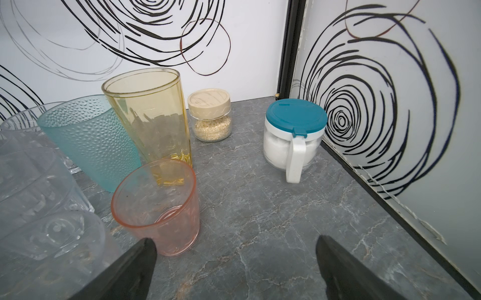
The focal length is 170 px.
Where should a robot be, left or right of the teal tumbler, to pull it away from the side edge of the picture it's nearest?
right
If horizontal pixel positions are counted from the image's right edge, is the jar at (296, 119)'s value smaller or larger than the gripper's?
smaller
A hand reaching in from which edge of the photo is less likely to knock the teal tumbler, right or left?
right
